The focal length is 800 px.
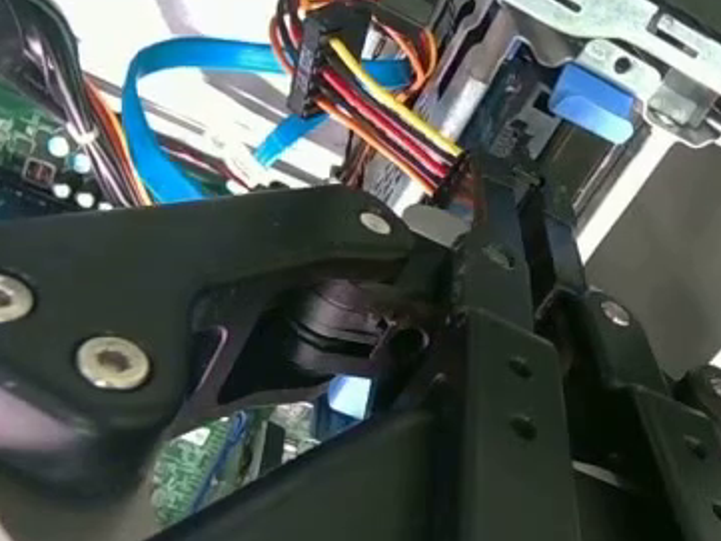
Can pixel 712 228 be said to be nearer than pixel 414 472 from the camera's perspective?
No

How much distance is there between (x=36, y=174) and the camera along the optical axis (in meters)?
0.320

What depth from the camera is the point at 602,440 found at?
10.1 centimetres

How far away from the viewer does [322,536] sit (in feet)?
0.226

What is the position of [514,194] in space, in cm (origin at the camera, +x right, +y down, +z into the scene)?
(2.9, -1.4, 14.7)

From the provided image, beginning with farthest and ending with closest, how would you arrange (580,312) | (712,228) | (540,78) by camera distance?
(712,228) → (540,78) → (580,312)

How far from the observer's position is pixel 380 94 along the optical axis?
6.05 inches

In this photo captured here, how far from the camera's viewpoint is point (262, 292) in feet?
0.310

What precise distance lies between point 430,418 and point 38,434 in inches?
1.53

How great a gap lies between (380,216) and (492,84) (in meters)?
0.061

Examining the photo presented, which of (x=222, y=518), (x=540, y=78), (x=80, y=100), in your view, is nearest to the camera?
(x=222, y=518)

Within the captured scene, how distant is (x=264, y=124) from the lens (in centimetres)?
32.6

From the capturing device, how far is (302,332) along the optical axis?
111mm

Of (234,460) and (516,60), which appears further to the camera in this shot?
(234,460)

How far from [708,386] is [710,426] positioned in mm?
21

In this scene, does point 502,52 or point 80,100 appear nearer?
point 502,52

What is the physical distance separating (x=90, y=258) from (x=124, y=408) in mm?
20

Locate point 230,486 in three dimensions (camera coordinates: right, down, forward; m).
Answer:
(-0.057, 0.096, 0.364)

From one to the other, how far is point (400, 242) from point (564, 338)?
0.031 meters

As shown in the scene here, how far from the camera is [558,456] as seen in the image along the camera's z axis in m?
0.078

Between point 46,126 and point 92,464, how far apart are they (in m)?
0.274

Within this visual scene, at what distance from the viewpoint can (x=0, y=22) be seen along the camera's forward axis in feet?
0.642

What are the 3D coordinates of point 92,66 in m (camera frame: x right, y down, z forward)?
(-0.103, -0.079, 0.319)
